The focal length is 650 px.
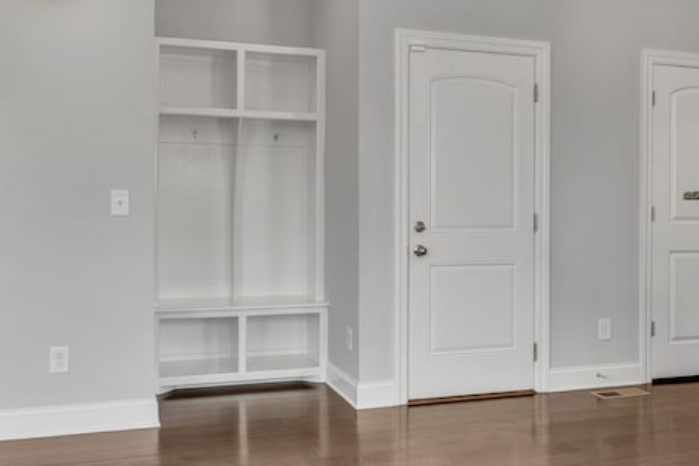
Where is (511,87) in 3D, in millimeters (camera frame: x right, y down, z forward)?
(965, -868, 3884)

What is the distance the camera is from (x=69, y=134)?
10.3ft

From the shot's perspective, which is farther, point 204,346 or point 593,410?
point 204,346

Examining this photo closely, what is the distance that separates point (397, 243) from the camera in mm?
3707

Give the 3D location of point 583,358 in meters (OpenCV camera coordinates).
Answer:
(1.45, 0.77, 4.06)

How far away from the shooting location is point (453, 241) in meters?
3.81

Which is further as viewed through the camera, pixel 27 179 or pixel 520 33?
pixel 520 33

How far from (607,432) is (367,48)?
7.74ft

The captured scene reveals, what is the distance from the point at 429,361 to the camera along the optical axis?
3772 mm

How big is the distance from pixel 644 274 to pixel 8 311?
3.65 m

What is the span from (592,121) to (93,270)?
119 inches

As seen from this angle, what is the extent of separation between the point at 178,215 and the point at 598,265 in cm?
273

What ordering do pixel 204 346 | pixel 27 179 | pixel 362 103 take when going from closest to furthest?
pixel 27 179
pixel 362 103
pixel 204 346

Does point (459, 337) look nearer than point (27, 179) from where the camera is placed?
No

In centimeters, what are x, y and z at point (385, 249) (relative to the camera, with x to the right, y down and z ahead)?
(20, 9, 369)

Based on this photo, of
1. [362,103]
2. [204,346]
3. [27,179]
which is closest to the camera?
[27,179]

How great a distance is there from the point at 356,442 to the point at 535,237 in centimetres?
169

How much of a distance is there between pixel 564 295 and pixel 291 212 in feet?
6.18

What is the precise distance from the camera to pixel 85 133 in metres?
3.17

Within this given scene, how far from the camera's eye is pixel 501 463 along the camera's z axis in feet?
9.28

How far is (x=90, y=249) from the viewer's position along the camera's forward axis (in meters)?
3.18

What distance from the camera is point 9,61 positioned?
3.07 meters

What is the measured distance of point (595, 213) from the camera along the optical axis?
4.07m
